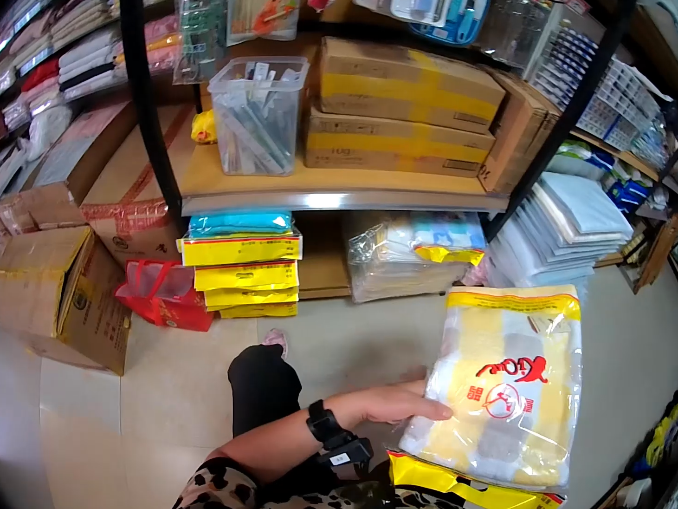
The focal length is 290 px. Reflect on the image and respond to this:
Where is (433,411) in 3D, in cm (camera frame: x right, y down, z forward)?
(10.6, 18.4, 28.3)

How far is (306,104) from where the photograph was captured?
628 mm

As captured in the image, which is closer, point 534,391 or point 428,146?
point 534,391

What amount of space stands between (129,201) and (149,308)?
0.313 m

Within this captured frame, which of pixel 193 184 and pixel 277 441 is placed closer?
pixel 277 441

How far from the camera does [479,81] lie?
0.499 meters

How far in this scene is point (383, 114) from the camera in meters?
0.552

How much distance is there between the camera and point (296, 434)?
287 mm

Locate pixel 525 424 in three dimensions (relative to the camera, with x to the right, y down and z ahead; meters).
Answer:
(0.215, 0.203, 0.239)

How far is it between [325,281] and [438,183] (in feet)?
1.738

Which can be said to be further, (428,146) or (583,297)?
(583,297)

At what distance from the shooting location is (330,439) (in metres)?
0.301

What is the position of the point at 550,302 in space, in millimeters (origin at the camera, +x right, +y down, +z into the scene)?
(338, 78, 361)

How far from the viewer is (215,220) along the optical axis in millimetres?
595

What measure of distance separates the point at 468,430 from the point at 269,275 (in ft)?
1.926

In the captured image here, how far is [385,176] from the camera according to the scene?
69.7cm

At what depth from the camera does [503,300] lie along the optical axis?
40.8 centimetres

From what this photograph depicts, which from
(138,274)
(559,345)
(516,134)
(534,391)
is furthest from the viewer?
(138,274)

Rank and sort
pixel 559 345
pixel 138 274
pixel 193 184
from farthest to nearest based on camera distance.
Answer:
pixel 138 274 → pixel 193 184 → pixel 559 345

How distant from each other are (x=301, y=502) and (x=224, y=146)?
0.659 metres

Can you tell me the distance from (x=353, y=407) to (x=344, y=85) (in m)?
0.555

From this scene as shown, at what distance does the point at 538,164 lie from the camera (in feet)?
1.952

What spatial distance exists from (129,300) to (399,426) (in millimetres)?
806
